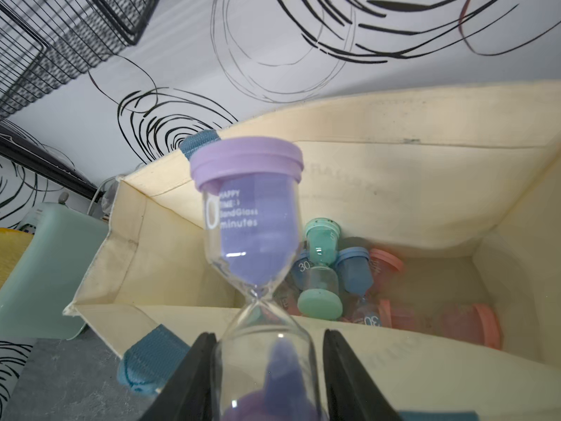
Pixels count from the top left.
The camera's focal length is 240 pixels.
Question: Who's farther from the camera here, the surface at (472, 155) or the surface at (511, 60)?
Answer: the surface at (511, 60)

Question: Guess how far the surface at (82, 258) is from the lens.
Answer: 44.7 centimetres

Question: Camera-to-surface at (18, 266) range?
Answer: 37.5 centimetres

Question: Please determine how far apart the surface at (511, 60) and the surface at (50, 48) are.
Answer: 61.5 centimetres

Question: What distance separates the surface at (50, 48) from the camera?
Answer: 30.1 centimetres

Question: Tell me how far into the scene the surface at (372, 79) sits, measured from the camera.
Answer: 36.4 centimetres

